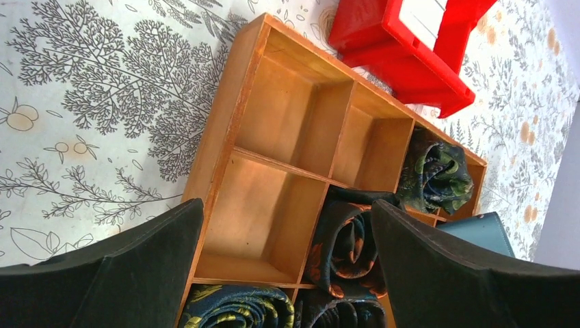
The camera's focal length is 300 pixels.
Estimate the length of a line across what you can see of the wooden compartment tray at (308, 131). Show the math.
Physical size ~ 18.3 cm
Opposite edges: (216, 283), (357, 74)
Apparent size = sqrt((357 - 216)**2 + (283 - 74)**2) = 252 px
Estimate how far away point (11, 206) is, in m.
0.163
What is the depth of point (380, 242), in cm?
13.4
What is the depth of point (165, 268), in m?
0.105
